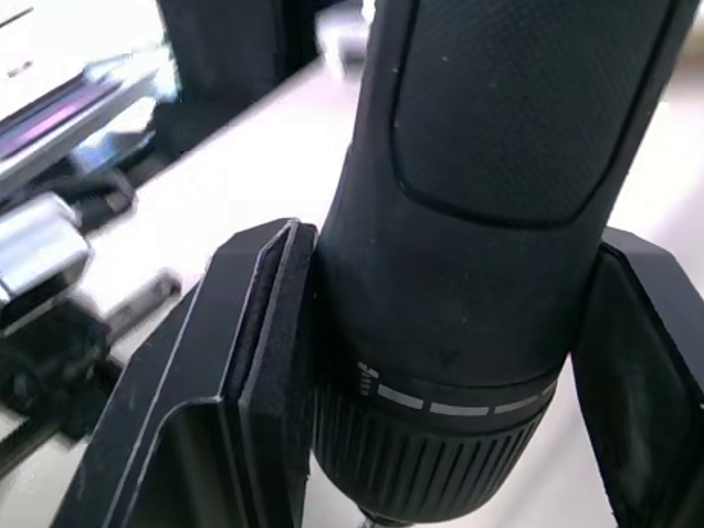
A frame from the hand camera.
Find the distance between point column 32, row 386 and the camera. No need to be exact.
Roughly 276 millimetres from the viewpoint.
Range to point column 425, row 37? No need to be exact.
The camera is 59 millimetres from point column 425, row 37.
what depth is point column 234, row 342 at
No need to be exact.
About 63 millimetres.
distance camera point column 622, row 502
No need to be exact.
Approximately 72 millimetres.
